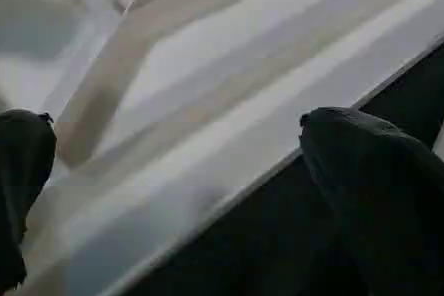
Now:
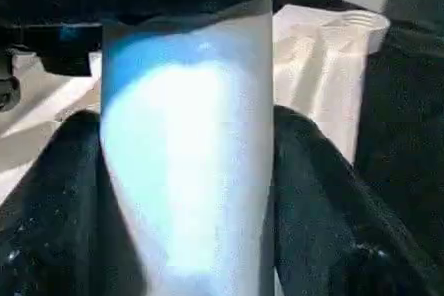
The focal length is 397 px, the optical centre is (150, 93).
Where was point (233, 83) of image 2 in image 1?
out of view
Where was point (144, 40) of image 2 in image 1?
out of view
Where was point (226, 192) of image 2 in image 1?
out of view
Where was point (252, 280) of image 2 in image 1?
out of view
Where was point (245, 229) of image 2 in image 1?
out of view
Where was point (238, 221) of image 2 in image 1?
out of view
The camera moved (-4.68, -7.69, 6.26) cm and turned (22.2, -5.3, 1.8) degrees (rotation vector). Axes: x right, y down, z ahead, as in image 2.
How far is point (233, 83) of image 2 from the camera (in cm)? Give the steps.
In image 1: out of view, so can't triangulate
Estimated depth ≈ 8.1 cm
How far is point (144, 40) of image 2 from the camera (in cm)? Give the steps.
In image 1: out of view, so can't triangulate
Estimated depth ≈ 8.1 cm
